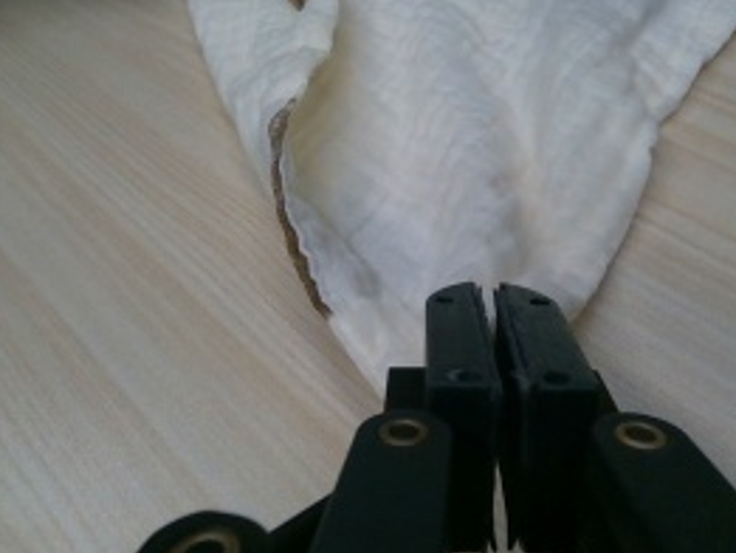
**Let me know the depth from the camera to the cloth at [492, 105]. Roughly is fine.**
Roughly 7 in

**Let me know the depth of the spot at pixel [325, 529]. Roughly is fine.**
Roughly 2 in

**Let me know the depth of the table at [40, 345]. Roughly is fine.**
Roughly 7 in

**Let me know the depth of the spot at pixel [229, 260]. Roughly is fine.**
Roughly 7 in

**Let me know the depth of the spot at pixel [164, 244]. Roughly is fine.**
Roughly 7 in

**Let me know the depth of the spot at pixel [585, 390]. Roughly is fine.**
Roughly 3 in

